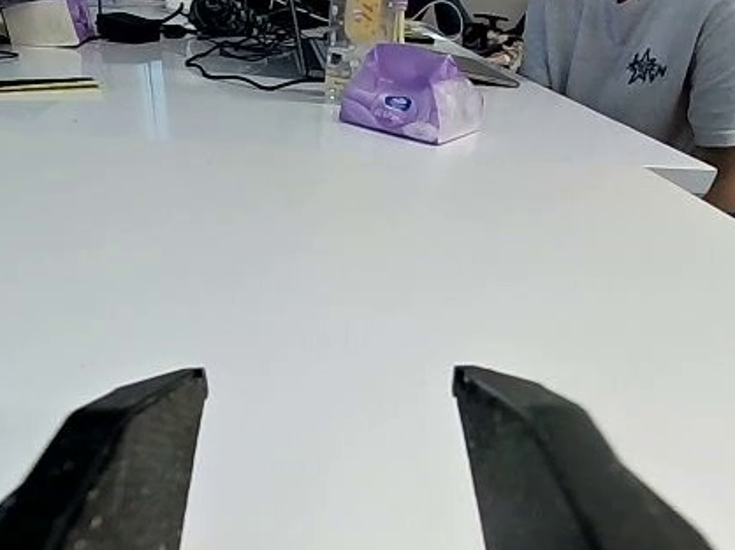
Length of the purple pack at pixel [407, 92] (longest side)?
Answer: 139 millimeters
camera to the purple pack at pixel [407, 92] distance pls
Answer: 521 millimeters
